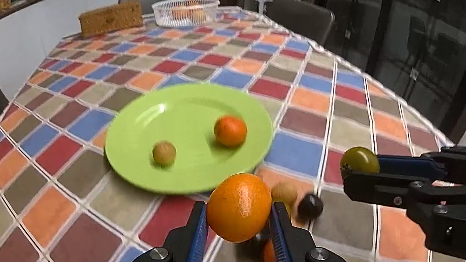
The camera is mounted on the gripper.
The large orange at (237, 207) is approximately 3.3 centimeters in width.
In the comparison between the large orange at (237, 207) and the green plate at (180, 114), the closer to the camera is the large orange.
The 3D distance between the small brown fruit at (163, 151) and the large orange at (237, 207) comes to 17.8 centimeters.
